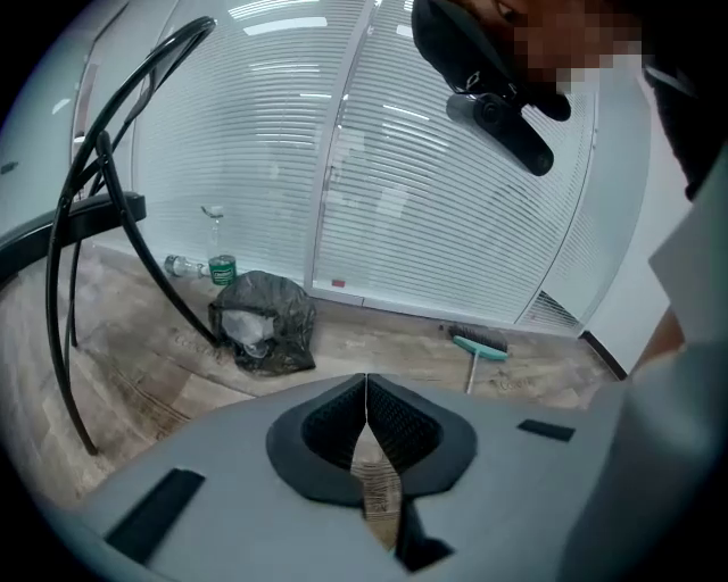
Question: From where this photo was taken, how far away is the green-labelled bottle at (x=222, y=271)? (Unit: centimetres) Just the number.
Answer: 44

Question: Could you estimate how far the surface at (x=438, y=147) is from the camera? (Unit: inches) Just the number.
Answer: 17

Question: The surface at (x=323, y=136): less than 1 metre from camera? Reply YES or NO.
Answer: YES.

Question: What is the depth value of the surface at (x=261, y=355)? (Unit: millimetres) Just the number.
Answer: 375

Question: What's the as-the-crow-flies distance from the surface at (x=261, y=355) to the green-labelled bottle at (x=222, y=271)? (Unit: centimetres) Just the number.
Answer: 30

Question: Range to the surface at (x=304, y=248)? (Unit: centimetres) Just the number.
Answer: 60

